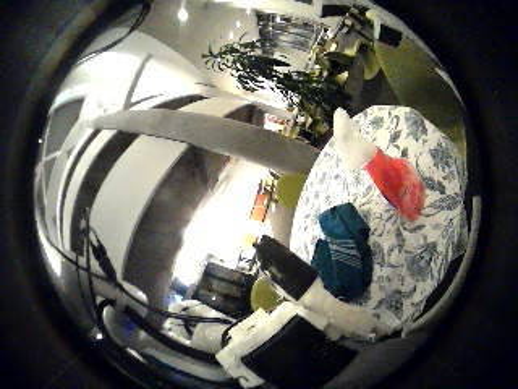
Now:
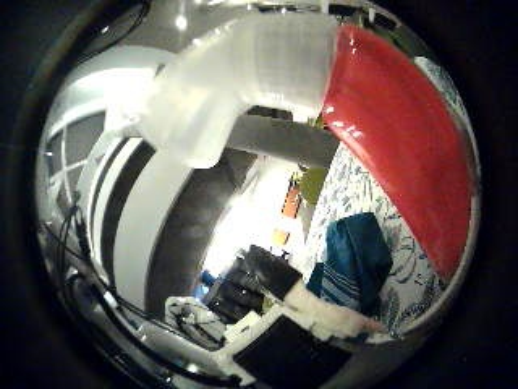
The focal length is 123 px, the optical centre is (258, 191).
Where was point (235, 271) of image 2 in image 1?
[207, 277]
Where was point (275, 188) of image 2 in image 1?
[246, 193]
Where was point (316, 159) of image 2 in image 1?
[291, 166]
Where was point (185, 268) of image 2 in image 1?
[157, 274]
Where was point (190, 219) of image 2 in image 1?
[163, 221]
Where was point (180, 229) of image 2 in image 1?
[153, 231]
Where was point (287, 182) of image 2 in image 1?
[256, 187]
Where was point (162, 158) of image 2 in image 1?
[136, 153]
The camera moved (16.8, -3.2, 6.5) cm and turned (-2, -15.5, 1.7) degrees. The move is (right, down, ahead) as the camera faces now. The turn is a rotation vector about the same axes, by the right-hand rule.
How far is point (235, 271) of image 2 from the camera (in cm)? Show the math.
Match in image 1: (207, 277)
Lens distortion: too large to triangulate
Estimated depth ≈ 342.5 cm
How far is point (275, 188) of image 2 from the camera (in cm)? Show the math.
Match in image 1: (246, 193)
Lens distortion: small
Corrected for the turn = (246, 193) rotated by (2, 15.5, -1.7) degrees = (280, 189)
Disparity in x = 280 - 275 = 5 px, too small to triangulate
Estimated depth ≈ 598.4 cm
